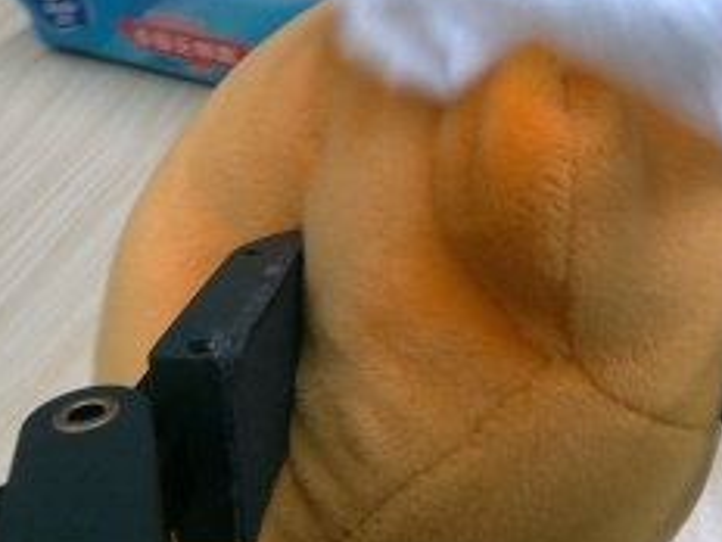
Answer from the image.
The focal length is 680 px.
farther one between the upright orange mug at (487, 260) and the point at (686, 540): not found
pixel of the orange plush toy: (487, 328)
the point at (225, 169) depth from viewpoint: 9.9cm
